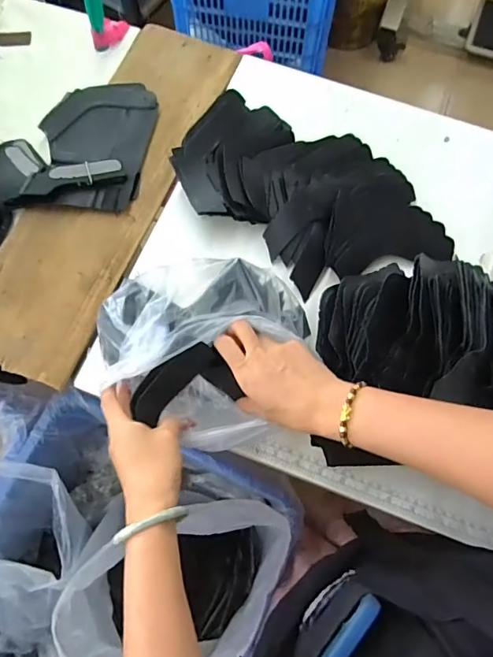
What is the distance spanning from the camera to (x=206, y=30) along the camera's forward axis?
1.265 metres

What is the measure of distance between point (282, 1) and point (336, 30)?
0.912 m

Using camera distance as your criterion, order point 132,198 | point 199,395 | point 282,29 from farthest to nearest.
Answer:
point 282,29
point 132,198
point 199,395

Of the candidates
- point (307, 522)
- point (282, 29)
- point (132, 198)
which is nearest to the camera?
point (132, 198)

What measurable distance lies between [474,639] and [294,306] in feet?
1.000

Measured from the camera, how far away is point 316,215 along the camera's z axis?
1.848ft

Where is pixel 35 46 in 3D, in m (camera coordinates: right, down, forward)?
(-0.338, -0.449, 0.720)

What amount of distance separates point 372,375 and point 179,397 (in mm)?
193

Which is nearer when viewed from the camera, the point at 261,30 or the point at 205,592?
the point at 205,592

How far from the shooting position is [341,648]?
29.2cm

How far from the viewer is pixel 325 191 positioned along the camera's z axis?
565 millimetres

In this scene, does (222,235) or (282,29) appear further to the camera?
(282,29)

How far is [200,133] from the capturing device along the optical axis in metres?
0.576

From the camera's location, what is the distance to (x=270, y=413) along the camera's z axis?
40.2cm

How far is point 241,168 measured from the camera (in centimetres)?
58.3

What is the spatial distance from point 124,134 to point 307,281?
33.4 cm

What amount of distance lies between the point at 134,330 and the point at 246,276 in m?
0.121

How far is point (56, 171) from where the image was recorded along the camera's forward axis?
58.6 centimetres

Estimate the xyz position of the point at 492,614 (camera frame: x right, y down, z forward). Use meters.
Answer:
(0.159, 0.185, 0.292)

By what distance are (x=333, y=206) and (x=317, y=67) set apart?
108.8 cm

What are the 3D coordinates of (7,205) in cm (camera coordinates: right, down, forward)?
(-30.7, -15.8, 58.0)

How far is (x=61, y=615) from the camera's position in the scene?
515 millimetres

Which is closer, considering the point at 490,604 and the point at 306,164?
the point at 490,604
